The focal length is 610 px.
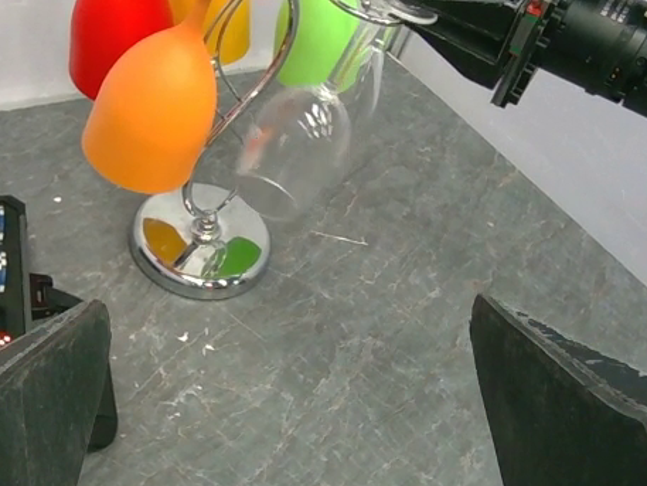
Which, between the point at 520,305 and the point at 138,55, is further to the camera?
the point at 520,305

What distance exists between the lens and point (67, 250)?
580 mm

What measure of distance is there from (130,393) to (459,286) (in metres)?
0.392

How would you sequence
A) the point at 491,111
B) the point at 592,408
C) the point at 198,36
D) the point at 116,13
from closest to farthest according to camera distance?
the point at 592,408
the point at 198,36
the point at 116,13
the point at 491,111

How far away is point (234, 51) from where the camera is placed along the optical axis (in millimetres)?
559

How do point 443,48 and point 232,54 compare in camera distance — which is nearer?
point 443,48

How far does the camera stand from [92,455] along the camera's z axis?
46.6cm

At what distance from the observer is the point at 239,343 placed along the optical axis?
1.890ft

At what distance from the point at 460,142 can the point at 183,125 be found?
62.3 cm

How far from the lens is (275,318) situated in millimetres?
607

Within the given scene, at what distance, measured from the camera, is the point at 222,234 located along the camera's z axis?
628 mm

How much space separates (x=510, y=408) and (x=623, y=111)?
0.833 meters

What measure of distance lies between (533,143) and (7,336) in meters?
0.786

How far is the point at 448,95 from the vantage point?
103.0 centimetres

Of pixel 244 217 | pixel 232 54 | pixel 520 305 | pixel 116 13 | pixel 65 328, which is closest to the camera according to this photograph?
pixel 65 328

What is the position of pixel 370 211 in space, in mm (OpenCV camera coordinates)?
(57, -39, 762)

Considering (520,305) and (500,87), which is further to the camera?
(520,305)

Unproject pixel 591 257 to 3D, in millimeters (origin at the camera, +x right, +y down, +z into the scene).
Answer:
(365, 19, 848)

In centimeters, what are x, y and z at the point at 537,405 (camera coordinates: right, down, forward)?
(3.8, 2.9, 11.0)

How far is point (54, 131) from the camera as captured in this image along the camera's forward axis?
67.9 cm

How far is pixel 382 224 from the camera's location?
29.66 inches

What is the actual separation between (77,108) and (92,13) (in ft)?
1.029

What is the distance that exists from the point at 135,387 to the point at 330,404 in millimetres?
175
